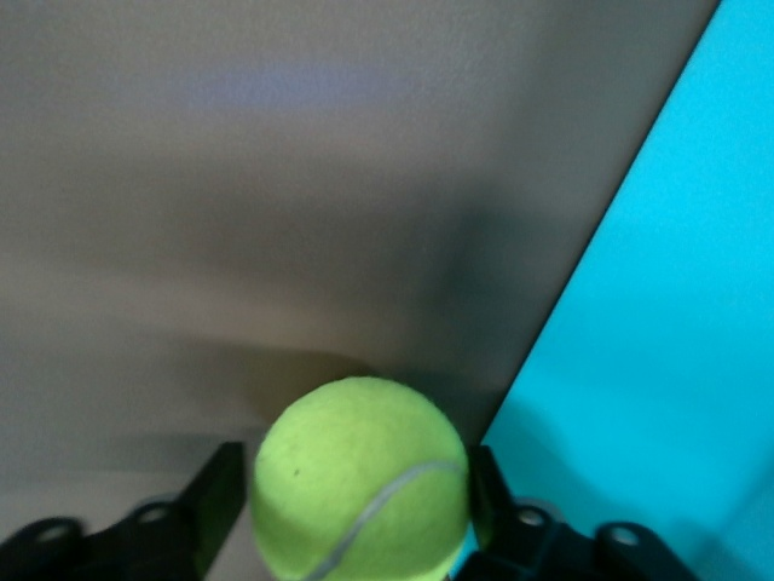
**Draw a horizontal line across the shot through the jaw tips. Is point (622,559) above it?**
no

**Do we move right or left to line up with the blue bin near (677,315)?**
right

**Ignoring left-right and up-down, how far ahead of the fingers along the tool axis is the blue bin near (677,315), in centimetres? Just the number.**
4

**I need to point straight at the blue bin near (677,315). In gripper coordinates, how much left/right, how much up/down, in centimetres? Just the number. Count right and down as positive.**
14, -5

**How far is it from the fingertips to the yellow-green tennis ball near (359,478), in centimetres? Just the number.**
5

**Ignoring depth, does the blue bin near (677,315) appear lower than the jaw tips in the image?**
no

